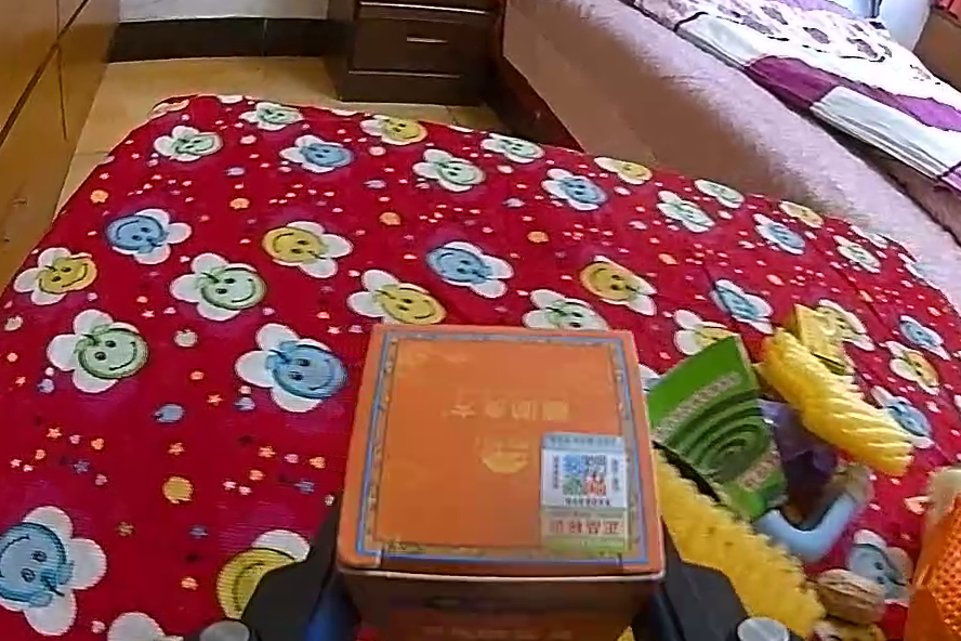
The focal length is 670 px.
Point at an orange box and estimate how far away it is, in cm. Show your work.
Pixel: (501, 520)
Edges: (345, 484), (654, 494)
Apparent size = √((654 − 345)² + (494 − 484)²) = 309 px
Physical size ≈ 4.3 cm
Depth = focal length × physical size / apparent size = 670 × 4.3 / 309 = 9.3 cm
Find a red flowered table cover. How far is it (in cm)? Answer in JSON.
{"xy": [141, 436], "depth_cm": 19.1}
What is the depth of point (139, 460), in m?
0.185
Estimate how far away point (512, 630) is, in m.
0.099
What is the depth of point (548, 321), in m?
0.283
